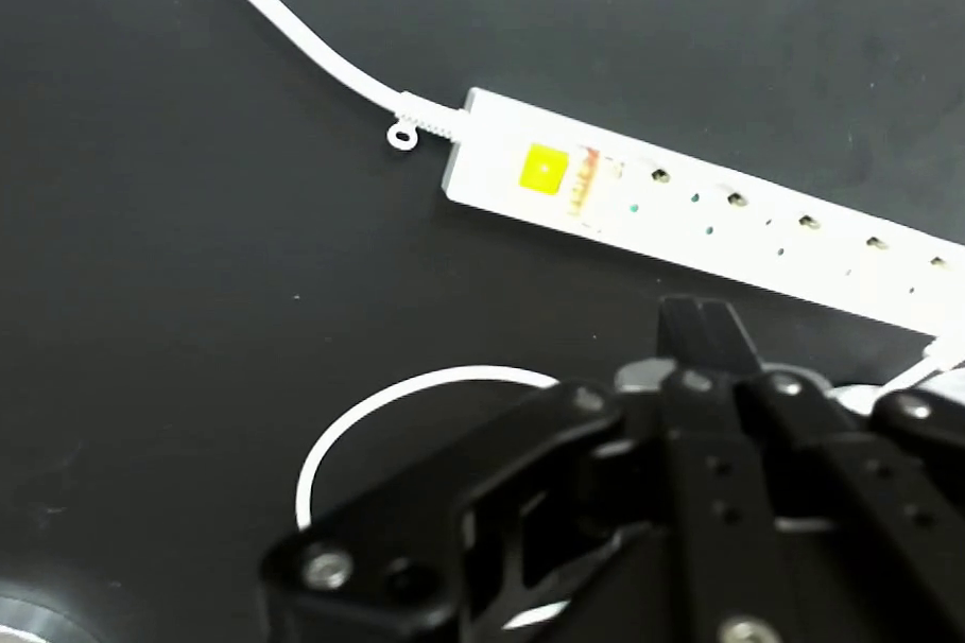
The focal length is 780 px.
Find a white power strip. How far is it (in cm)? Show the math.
Position in the image: (541, 169)
Opposite edges: (729, 278), (759, 179)
Apparent span = √((759 - 729)² + (278 - 179)²) = 103 px
Actual span ≈ 5.2 cm
Distance from the camera = focal length × actual span / apparent span = 780 × 5.2 / 103 = 39.4 cm
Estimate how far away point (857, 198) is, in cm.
42.6
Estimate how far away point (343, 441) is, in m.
0.404
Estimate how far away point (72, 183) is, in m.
0.344
